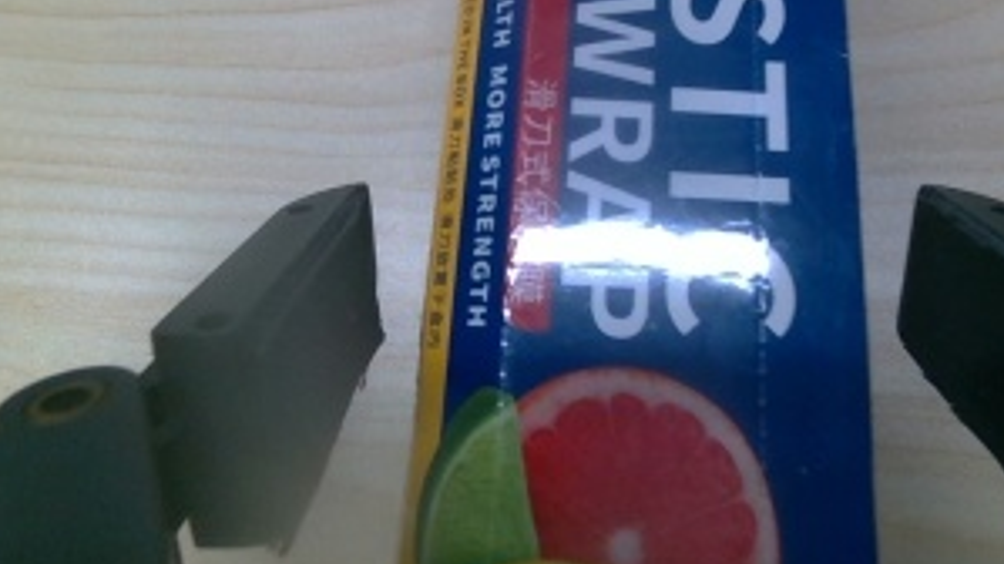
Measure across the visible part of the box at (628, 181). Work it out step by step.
Physical span ≈ 4.8 cm
Edge pixels: (441, 181), (854, 181)
Span in the image = 854 − 441 = 413 px
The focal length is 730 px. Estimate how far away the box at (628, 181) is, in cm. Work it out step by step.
Depth = focal length × physical span ÷ span in the image = 730 × 4.8 ÷ 413 = 8.5 cm
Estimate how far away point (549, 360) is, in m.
0.08
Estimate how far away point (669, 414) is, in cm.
7.6
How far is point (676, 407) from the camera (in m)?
0.08
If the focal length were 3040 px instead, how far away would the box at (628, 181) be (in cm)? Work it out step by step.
Depth = focal length × physical span ÷ span in the image = 3040 × 4.8 ÷ 413 = 35.3 cm
